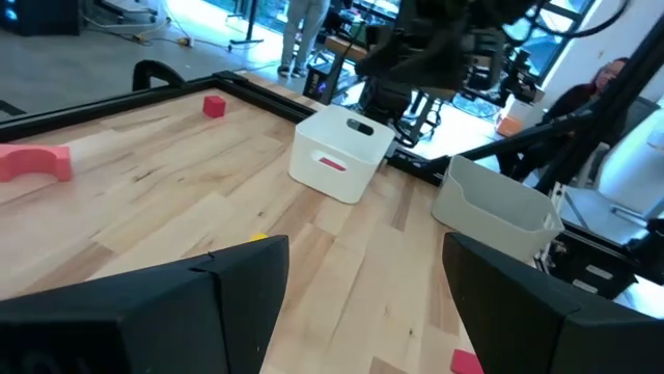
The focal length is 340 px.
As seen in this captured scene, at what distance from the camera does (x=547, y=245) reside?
606 millimetres

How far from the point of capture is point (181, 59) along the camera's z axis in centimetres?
319.7

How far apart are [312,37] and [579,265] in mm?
3210

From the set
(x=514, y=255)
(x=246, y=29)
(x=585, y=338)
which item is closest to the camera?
(x=585, y=338)

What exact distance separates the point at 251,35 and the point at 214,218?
15.108 feet

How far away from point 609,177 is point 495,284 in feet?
14.397

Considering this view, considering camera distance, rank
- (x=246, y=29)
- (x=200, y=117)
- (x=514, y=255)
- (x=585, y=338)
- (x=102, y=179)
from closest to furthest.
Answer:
(x=585, y=338), (x=102, y=179), (x=514, y=255), (x=200, y=117), (x=246, y=29)

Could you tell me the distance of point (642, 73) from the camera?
0.520 metres

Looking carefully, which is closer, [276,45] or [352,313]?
[352,313]

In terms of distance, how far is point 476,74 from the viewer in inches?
13.92

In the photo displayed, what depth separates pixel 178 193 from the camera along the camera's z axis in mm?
432

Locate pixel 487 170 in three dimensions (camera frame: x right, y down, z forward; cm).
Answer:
(28.6, -3.6, 63.3)

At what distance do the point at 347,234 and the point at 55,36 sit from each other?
11.478 ft

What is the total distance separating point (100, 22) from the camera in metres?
3.241

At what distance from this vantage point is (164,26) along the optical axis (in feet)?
12.228

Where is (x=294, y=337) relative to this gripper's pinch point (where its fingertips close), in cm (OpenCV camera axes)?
(-5.0, 12.2, 21.3)

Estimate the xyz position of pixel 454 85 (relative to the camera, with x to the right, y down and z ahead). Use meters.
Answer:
(0.127, -0.111, 0.357)

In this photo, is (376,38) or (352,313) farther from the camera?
(376,38)

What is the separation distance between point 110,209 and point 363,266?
30.4 centimetres

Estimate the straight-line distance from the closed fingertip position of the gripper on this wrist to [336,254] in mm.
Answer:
334

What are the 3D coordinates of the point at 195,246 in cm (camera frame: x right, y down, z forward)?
(-15.5, 6.2, 37.0)

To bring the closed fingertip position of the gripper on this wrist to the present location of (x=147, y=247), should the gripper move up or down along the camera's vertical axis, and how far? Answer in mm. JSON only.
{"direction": "down", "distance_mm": 41}

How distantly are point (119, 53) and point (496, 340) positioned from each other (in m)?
3.589

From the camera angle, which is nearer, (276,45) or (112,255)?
(112,255)

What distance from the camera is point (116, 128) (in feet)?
1.644

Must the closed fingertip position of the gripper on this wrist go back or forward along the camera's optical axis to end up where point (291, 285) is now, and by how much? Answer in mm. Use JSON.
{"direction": "forward", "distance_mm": 262}

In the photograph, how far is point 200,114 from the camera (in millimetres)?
624
